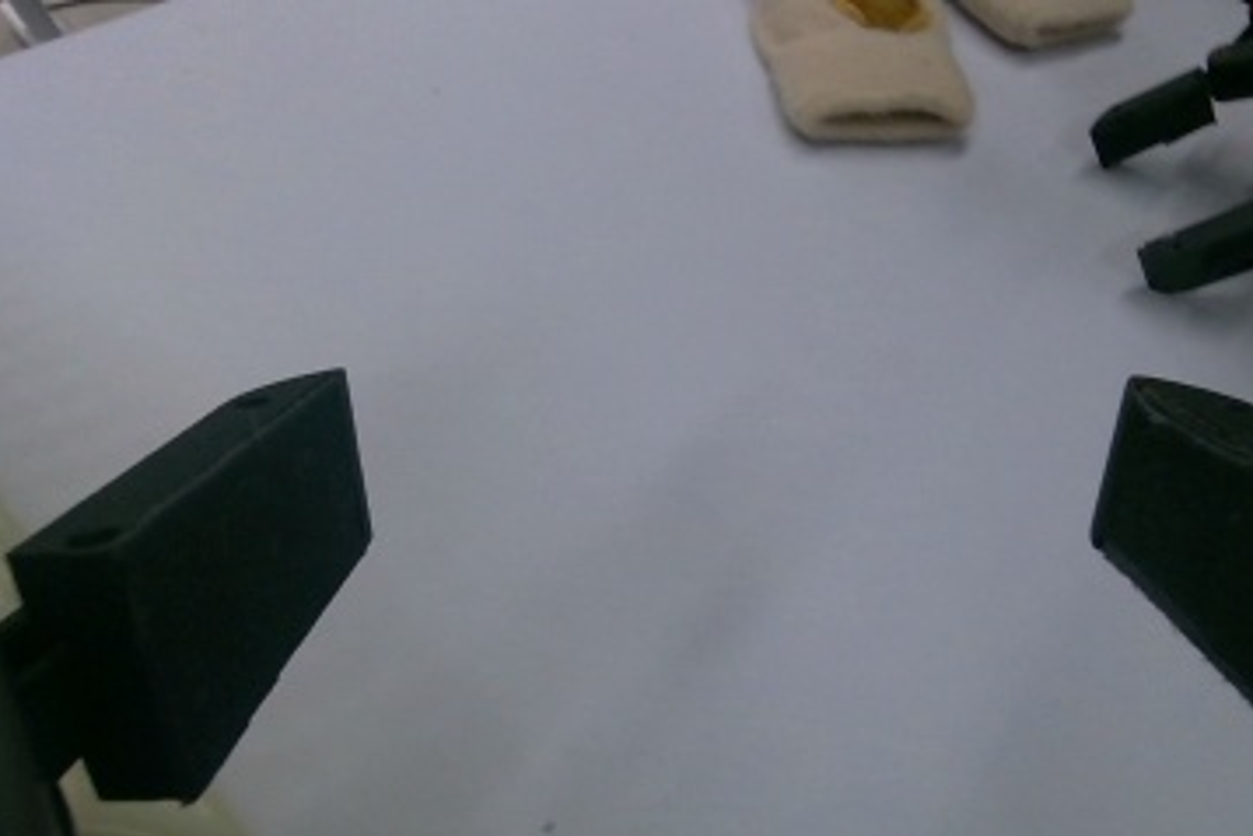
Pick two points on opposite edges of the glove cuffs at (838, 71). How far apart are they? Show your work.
Real size ≈ 7.8 cm
Edges: (764, 71), (960, 71)
Size in the image = 960 - 764 = 196 px
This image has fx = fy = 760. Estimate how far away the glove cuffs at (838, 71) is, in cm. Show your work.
Depth = focal length × real size / size in the image = 760 × 7.8 / 196 = 30.2 cm
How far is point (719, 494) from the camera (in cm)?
21.6
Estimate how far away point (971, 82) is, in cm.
33.5
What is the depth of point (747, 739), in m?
0.180
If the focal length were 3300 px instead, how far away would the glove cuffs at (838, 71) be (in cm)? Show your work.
Depth = focal length × real size / size in the image = 3300 × 7.8 / 196 = 131.3 cm
